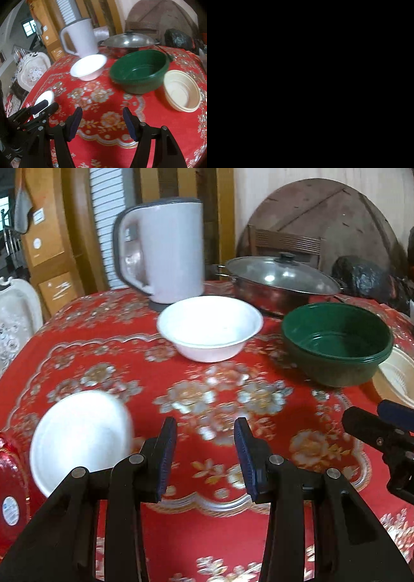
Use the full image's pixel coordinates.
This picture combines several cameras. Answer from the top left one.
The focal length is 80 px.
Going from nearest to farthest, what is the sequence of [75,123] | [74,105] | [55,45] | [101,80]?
[75,123], [74,105], [101,80], [55,45]

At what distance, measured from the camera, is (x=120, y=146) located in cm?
14.1

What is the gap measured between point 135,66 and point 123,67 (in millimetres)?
45

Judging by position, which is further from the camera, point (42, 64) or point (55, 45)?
point (55, 45)

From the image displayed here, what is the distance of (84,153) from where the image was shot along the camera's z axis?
5.62 inches

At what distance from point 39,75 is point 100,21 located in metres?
0.945

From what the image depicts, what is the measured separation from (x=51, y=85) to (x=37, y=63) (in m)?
0.590

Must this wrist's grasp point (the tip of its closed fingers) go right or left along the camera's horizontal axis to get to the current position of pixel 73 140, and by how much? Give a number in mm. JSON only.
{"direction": "left", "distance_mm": 82}

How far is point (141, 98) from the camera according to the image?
20.6 cm

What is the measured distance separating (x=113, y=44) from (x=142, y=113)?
1.222ft

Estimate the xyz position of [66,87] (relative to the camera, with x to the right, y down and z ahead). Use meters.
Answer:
(-0.161, -0.001, 0.328)

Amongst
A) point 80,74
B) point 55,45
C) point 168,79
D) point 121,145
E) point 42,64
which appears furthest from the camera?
point 55,45

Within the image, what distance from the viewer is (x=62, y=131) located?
0.064 metres

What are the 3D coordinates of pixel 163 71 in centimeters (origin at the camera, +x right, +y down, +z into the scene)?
(12.1, -3.2, 12.2)

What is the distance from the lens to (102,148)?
147mm

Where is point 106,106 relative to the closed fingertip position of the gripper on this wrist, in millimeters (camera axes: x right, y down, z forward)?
(11, 16, 92)

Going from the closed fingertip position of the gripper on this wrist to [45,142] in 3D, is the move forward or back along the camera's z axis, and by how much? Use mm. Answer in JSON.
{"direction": "back", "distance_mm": 82}

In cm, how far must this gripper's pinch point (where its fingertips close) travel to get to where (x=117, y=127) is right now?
8.3

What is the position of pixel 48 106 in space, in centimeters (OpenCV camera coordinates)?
(-13.9, 4.6, 16.5)

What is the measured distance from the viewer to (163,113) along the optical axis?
0.155 m

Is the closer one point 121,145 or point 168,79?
point 121,145

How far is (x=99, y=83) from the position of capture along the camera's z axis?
290 millimetres

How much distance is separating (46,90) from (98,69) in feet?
1.067

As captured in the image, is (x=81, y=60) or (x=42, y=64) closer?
(x=81, y=60)

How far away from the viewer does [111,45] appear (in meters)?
0.385

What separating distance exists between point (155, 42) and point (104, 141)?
415 mm

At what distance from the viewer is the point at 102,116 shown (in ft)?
0.668
